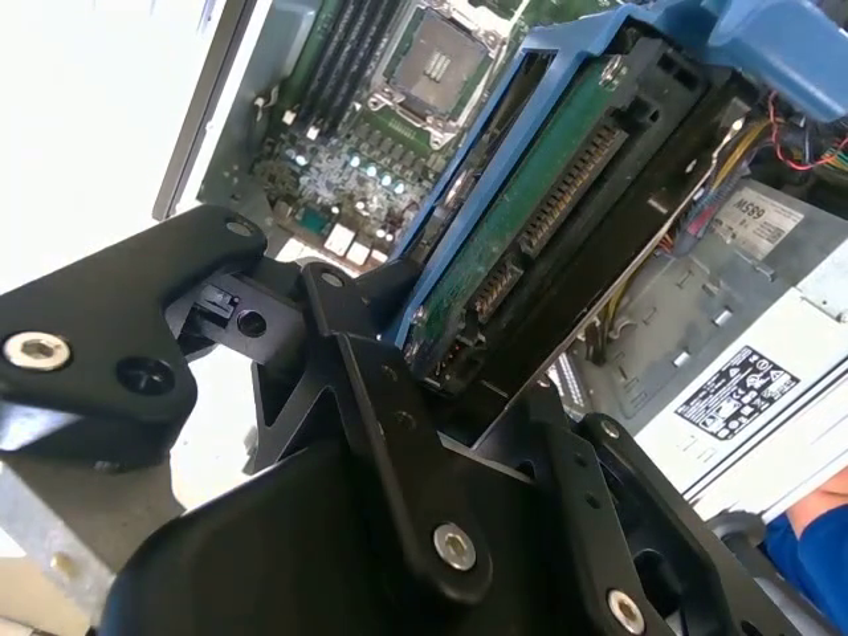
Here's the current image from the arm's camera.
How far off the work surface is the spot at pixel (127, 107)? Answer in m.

0.000 m

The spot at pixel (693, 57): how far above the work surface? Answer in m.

0.353 m

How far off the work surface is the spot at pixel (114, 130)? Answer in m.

0.000 m

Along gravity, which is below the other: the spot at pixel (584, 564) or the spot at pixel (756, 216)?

the spot at pixel (756, 216)

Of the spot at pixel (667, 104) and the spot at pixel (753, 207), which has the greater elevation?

the spot at pixel (667, 104)

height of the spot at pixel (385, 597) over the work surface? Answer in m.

0.415 m

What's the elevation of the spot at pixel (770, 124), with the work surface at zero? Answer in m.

0.081 m

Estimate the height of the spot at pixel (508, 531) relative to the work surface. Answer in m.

0.397 m

